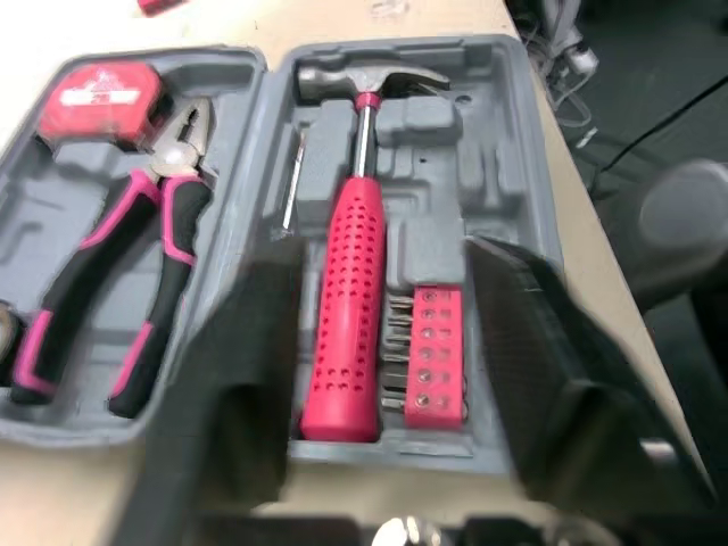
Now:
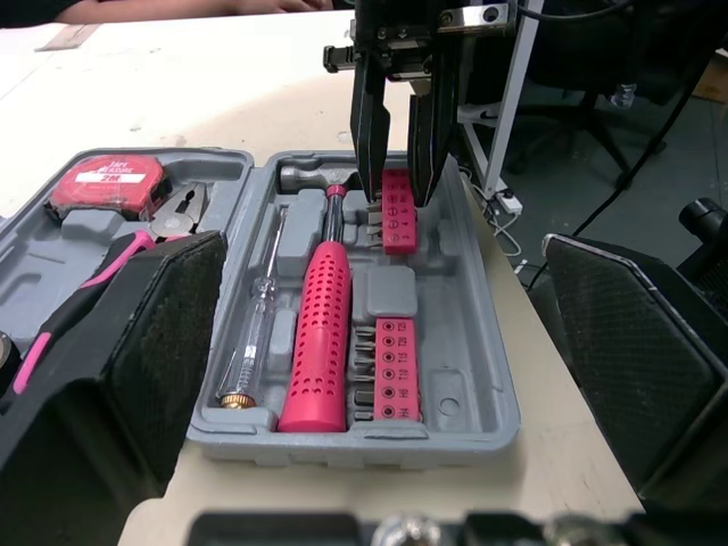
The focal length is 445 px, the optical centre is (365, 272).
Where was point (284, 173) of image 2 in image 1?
[304, 77]
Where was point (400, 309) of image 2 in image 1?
[445, 275]
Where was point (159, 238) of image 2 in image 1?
[162, 179]
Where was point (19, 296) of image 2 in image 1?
[24, 251]
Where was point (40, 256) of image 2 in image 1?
[39, 201]
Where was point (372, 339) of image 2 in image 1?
[409, 312]
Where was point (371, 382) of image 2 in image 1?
[406, 365]
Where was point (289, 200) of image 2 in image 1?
[310, 116]
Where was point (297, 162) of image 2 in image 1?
[319, 60]
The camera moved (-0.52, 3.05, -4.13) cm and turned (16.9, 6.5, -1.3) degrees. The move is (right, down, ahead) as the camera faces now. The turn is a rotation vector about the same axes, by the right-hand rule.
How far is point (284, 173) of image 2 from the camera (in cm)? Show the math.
Same point in image 1: (304, 77)
Lens distortion: small
With the camera's turn undone = (304, 77) rotated by (-16.9, -6.5, 1.3) degrees = (261, 215)
Parallax in y = 215 − 173 = 42 px
Pixels from centre = 215 − 272 = -57 px
Depth = (focal length × move down − pixels from centre × move ahead) ÷ parallax = (445 × 3.05 − (-57) × (-4.13)) ÷ 42 = (1357.25 − 235.41) ÷ 42 = 1121.84 ÷ 42 = 26.7 cm
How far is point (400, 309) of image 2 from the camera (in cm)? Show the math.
Same point in image 1: (445, 275)
Lens distortion: small
With the camera's turn undone = (445, 275) rotated by (-16.9, -6.5, 1.3) degrees = (394, 411)
Parallax in y = 411 − 309 = 102 px
Pixels from centre = 411 − 272 = 139 px
Depth = (focal length × move down − pixels from centre × move ahead) ÷ parallax = (445 × 3.05 − 139 × (-4.13)) ÷ 102 = (1357.25 − (-574.07)) ÷ 102 = 1931.32 ÷ 102 = 18.9 cm
